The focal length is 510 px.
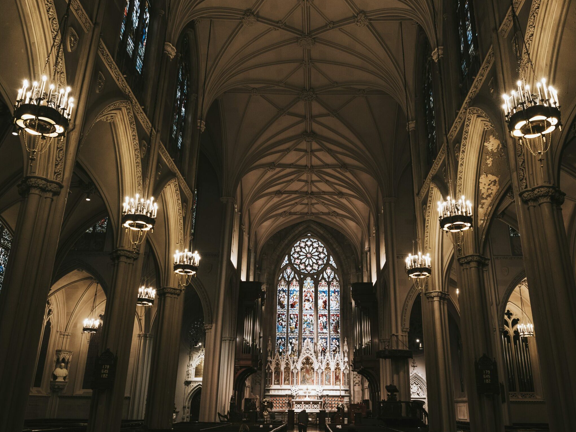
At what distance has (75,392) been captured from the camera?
85.0 ft

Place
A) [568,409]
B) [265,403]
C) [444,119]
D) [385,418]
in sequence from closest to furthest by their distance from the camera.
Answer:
[568,409], [444,119], [385,418], [265,403]

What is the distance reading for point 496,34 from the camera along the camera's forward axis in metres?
10.3

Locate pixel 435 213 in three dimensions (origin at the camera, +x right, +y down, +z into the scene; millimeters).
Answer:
(4953, -71, 17059)

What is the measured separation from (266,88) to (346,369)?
2108cm

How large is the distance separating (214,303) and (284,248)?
16.1 m

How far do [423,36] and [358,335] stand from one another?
1900 centimetres

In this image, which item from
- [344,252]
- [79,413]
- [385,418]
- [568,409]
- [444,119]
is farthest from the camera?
[344,252]

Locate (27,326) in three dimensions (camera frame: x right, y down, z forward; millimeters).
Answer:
(-4110, 1743, 8214)

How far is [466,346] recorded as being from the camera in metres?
12.4

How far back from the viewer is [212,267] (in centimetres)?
2501

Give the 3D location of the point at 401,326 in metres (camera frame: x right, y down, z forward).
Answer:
(5.06, 4.92, 22.66)

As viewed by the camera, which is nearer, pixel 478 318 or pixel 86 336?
pixel 478 318

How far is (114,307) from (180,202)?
568cm

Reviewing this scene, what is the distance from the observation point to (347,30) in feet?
66.4

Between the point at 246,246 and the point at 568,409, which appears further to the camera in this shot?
the point at 246,246

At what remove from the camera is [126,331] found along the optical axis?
12.7m

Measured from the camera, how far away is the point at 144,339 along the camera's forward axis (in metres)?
28.0

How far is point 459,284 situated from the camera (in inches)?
518

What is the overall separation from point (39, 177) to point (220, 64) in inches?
522

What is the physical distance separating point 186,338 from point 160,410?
56.1 feet

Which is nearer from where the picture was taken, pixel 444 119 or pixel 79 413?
pixel 444 119

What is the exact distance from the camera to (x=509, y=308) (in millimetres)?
23761
